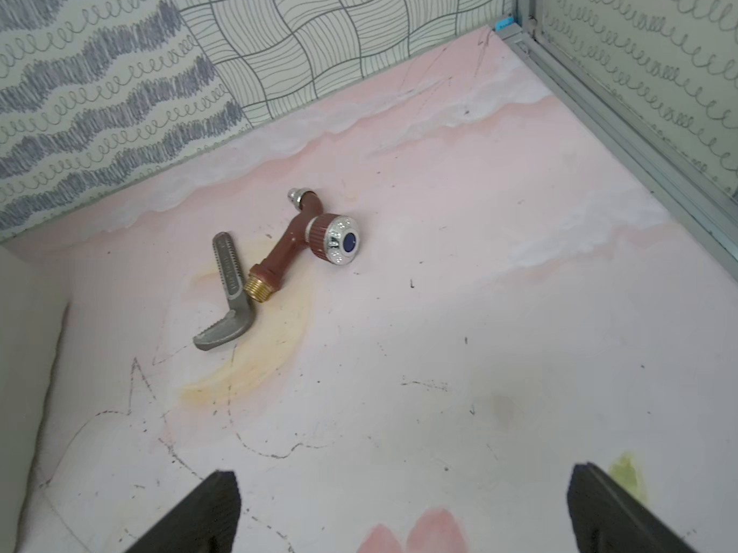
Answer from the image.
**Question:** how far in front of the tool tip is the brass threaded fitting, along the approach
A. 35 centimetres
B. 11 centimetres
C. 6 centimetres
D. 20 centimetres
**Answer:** D

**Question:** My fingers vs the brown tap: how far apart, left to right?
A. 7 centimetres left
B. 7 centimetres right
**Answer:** A

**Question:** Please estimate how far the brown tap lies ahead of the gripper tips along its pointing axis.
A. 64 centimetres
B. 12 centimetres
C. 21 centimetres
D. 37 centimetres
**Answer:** C

